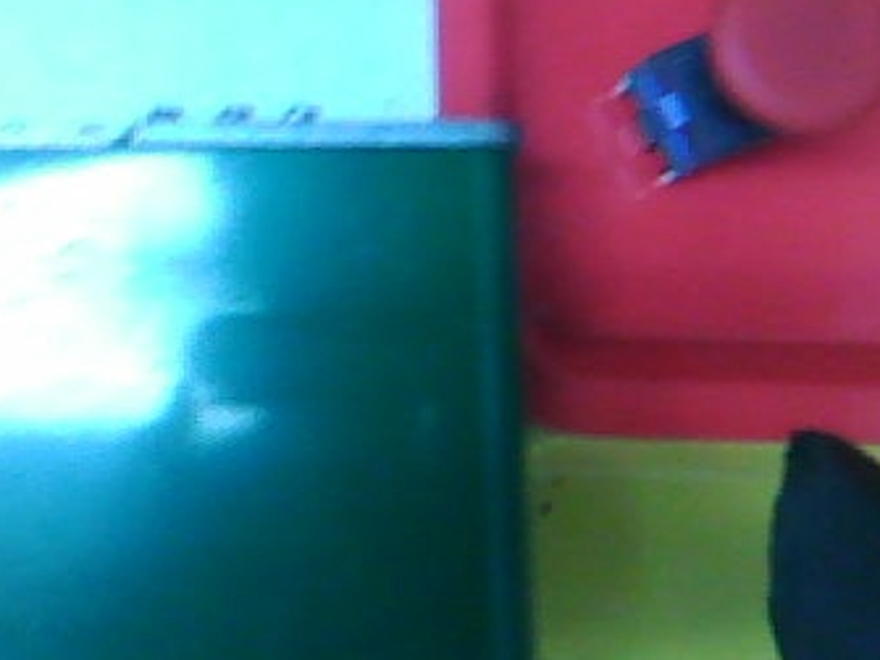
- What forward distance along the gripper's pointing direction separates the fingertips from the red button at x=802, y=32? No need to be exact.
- ~16 centimeters
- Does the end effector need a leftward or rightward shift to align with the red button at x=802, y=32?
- right
